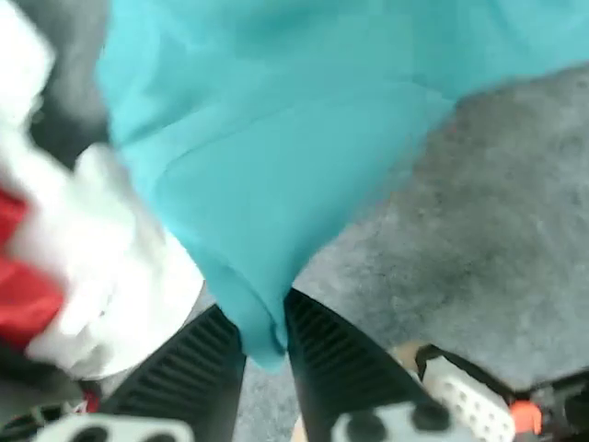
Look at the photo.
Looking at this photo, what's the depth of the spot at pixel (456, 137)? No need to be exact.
8 inches
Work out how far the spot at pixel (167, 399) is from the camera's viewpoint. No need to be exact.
3 inches
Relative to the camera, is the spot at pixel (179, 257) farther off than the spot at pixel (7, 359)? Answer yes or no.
yes
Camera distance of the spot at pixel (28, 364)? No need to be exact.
7 inches
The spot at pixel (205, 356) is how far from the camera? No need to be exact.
4 inches
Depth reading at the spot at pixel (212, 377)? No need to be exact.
4 inches
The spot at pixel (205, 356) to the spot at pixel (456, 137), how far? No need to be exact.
6 inches
